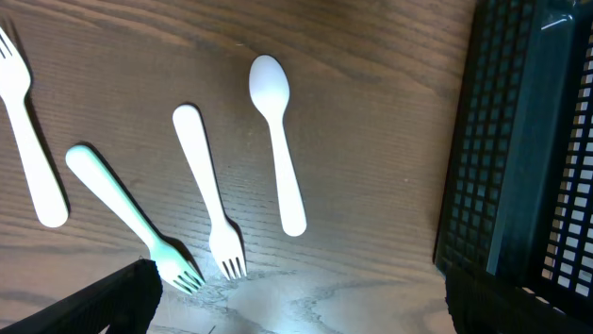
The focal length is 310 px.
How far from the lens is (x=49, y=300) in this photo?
0.265 metres

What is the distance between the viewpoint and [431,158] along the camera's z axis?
29.2 centimetres

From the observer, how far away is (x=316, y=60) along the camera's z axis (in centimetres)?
27.1

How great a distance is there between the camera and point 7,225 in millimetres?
255

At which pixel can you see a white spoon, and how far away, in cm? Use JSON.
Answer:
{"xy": [276, 140], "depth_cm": 27.3}

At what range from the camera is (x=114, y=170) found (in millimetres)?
261

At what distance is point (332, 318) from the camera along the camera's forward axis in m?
0.296

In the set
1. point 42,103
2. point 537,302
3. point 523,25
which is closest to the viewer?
point 537,302

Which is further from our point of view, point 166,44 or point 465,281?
point 166,44

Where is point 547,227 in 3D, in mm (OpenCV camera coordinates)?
(243, 59, 291)

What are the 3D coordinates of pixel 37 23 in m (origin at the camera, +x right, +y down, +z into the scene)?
(-0.207, -0.114, 0.244)

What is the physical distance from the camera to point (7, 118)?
247 mm

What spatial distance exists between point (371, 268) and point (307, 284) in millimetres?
64

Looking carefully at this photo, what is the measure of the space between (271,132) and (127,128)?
122 mm

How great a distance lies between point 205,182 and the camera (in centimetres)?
26.9

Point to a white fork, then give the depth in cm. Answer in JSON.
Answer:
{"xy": [206, 187], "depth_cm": 27.0}

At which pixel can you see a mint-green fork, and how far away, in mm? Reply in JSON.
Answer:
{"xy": [126, 215], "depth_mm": 263}

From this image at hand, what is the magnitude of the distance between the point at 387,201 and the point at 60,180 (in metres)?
0.289

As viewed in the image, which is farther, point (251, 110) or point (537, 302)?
point (251, 110)

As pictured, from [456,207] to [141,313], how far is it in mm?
257
